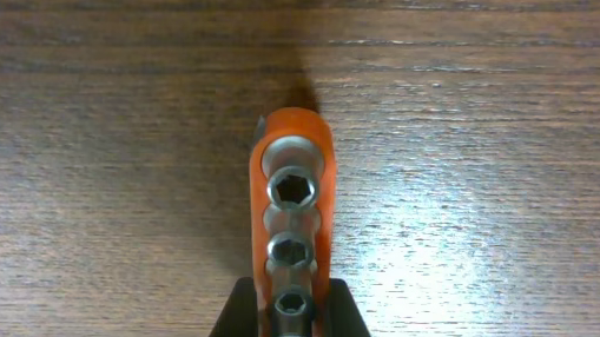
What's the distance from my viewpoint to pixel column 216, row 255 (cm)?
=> About 10.3 centimeters.
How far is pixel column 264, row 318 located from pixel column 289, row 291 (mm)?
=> approx 7 millimeters
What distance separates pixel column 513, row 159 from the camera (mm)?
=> It's roughly 91 millimeters from the lens.
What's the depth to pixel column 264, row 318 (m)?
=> Roughly 0.072 meters from the viewpoint.
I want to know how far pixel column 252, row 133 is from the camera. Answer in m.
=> 0.087 meters.
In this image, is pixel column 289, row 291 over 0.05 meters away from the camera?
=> yep
